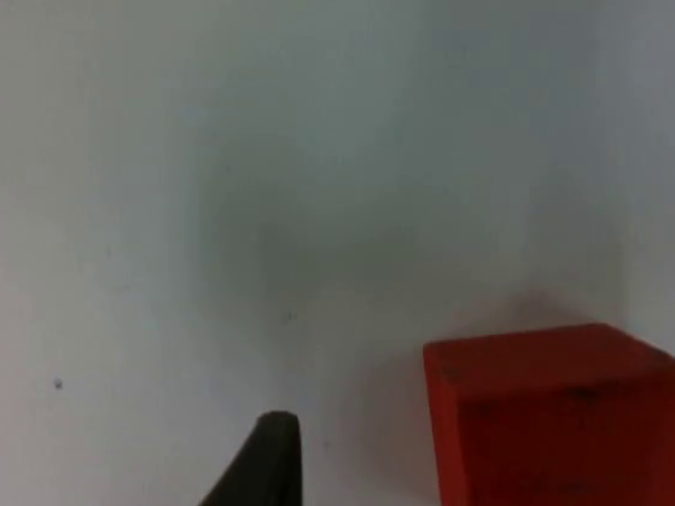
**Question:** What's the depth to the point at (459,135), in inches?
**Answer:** 7.6in

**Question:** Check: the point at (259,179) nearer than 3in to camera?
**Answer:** No

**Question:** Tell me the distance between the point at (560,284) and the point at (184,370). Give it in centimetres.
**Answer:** 10.2cm

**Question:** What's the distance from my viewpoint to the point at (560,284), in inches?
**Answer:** 7.7in

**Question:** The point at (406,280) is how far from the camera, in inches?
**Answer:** 7.7in

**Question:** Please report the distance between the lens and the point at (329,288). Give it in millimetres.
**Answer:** 194mm

